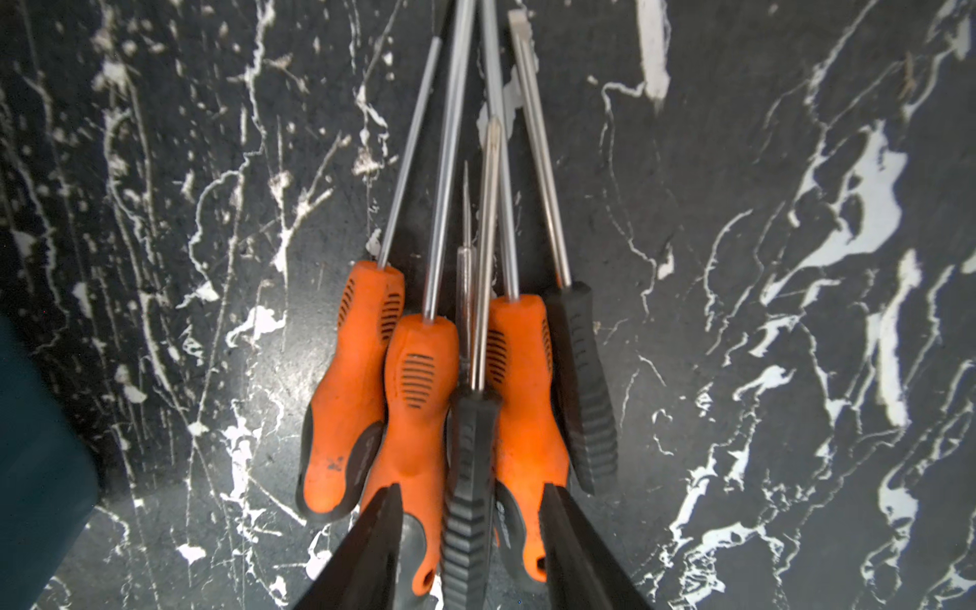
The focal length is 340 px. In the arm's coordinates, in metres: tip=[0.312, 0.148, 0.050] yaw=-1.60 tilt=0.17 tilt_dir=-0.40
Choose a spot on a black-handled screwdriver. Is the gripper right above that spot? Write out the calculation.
Black-handled screwdriver: at (473, 432)
Going straight down, the gripper lands at: (475, 479)
Gap right in the picture ≈ 0.000 m
Gap up in the picture ≈ 0.014 m
Picture right, in the arm's axes = (cos(yaw), sin(yaw)) = (cos(-1.60), sin(-1.60)) = (-0.029, -1.000)
Picture up, in the arm's axes = (-sin(yaw), cos(yaw)) = (1.000, -0.029)
Move = gap right × picture right + gap up × picture up = 0.000 × (-0.029, -1.000) + 0.014 × (1.000, -0.029) = (0.014, 0.000) m
New position = tip + move = (0.312, 0.148) + (0.014, 0.000) = (0.326, 0.148) m
Length of the move = √(0.014² + 0.000²) = 0.014 m
Lined up (within 0.02 m)? 0.014 < 0.02, so yes
